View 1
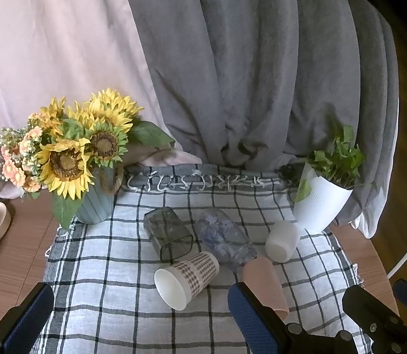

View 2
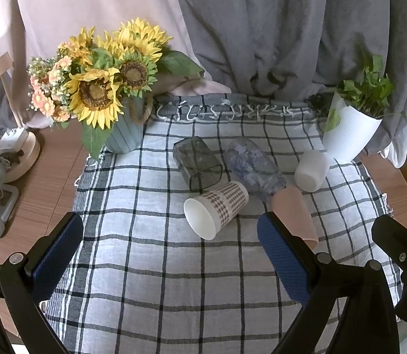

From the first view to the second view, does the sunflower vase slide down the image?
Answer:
No
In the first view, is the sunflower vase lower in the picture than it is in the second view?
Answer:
Yes
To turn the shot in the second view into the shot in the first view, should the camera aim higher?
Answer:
Yes
